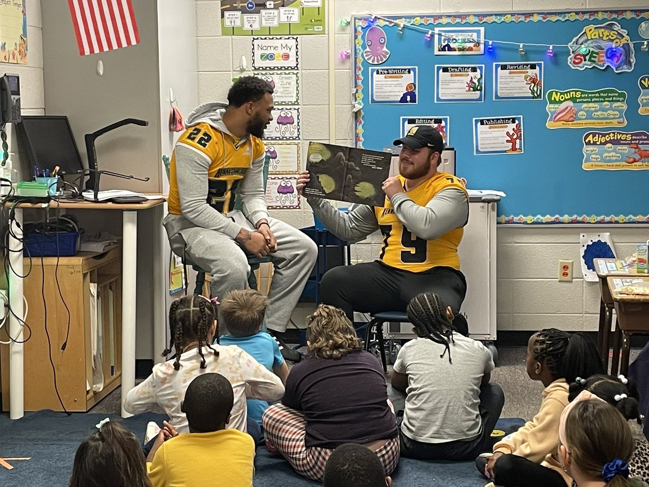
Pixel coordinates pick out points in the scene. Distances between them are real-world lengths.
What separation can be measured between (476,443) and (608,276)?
3.80 ft

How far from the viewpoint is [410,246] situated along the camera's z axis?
4066 millimetres

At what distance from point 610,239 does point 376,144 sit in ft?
4.79

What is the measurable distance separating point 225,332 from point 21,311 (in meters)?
0.91

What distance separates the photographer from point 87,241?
3947mm

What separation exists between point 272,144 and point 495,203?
4.52 ft

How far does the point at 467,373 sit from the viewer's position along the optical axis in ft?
9.81

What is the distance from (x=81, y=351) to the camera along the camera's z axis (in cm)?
373

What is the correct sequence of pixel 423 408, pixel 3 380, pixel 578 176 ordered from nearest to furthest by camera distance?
pixel 423 408 → pixel 3 380 → pixel 578 176

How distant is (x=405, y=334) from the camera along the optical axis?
470 centimetres

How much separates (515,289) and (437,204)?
1282 mm

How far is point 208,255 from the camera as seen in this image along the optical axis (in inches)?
152

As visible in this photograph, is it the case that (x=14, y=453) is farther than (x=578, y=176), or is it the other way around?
(x=578, y=176)

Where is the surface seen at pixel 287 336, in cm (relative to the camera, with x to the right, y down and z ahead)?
(-22, 57, 518)

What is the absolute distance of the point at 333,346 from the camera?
2930 mm

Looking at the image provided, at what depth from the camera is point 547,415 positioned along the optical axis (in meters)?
2.59

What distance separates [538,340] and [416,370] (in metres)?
0.48

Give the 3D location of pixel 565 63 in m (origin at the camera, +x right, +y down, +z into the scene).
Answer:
(1.37, -1.02, 4.82)

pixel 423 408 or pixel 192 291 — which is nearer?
pixel 423 408

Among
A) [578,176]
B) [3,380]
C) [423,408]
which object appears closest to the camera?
[423,408]

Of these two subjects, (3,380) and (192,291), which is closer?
(3,380)

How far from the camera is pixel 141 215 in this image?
4277mm

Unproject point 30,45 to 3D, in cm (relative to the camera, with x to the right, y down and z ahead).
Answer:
(-141, -95, 405)
